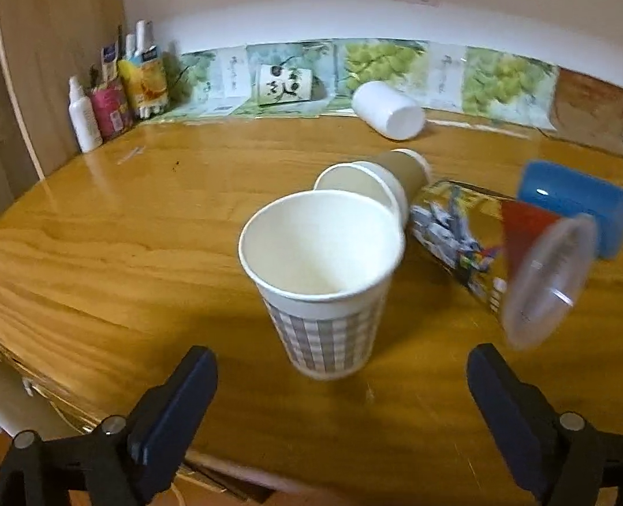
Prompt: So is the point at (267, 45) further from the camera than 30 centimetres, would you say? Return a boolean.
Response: true

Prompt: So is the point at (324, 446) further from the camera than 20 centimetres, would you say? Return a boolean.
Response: false

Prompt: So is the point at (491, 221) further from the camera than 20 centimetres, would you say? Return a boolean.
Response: false

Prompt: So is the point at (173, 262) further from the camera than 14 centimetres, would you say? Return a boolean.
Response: true

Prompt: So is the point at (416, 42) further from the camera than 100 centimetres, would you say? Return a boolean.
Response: false

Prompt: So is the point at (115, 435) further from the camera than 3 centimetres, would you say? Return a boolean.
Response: true

